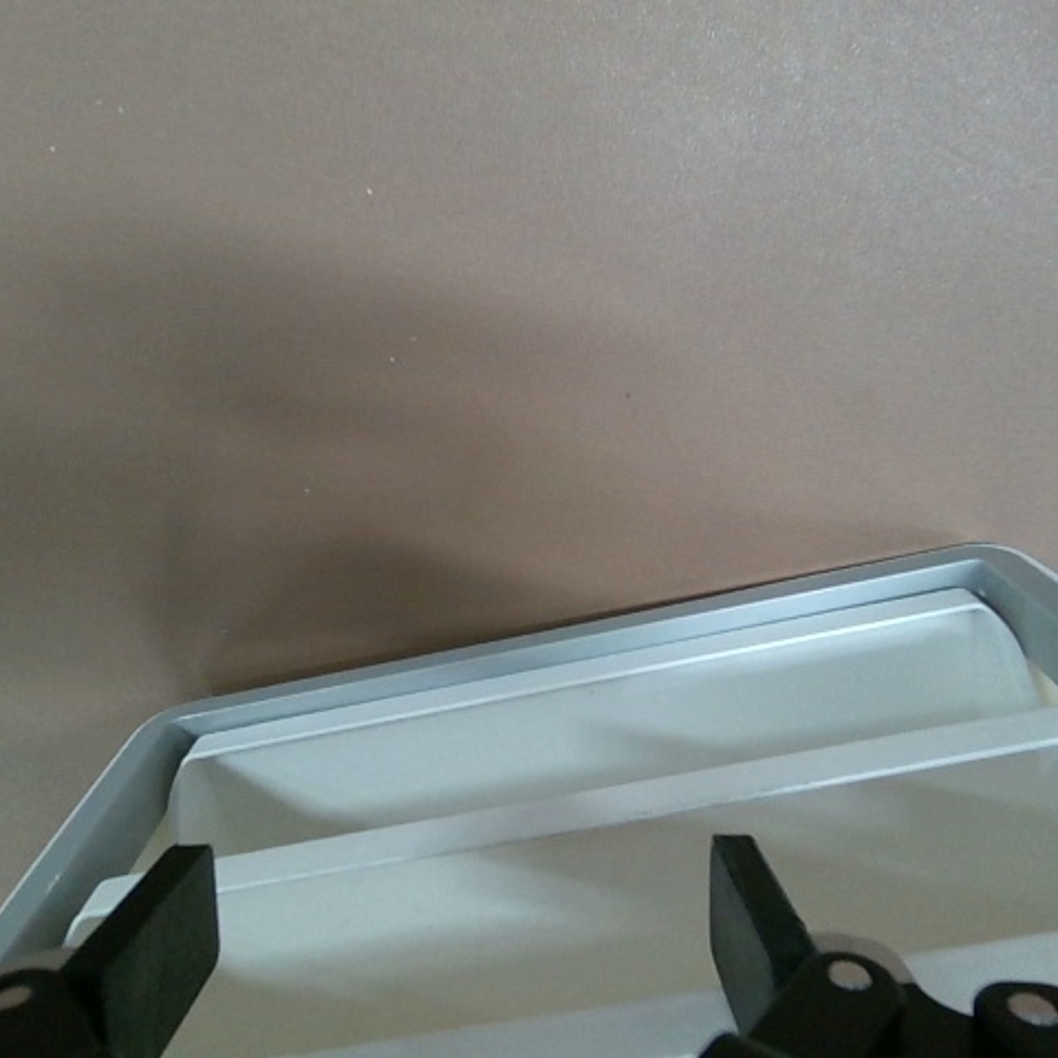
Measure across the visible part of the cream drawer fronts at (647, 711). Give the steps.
True size ≈ 25.1 cm
Edges: (169, 799), (1016, 644)
Size in pixels = √((1016 − 169)² + (799 − 644)²) = 861 px
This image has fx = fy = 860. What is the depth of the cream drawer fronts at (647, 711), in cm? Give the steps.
Depth = focal length × true size / size in pixels = 860 × 25.1 / 861 = 25.1 cm
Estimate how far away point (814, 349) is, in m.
0.239
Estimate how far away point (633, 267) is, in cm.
23.3
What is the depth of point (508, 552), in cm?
26.8
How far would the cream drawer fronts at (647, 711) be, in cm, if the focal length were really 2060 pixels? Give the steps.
Depth = focal length × true size / size in pixels = 2060 × 25.1 / 861 = 60.1 cm
